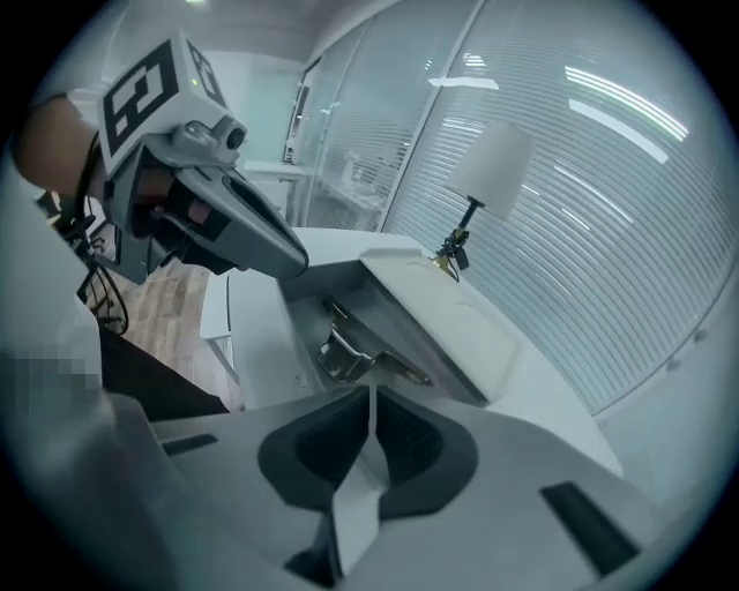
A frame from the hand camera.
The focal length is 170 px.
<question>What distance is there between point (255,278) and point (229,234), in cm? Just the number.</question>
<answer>18.2</answer>
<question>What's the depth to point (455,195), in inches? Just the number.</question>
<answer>20.9</answer>
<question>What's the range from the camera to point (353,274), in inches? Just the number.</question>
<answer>10.0</answer>
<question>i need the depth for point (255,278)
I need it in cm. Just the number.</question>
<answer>24.1</answer>
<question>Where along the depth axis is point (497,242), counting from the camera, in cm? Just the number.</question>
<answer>44.9</answer>
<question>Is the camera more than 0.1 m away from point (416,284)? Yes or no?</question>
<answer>Yes</answer>
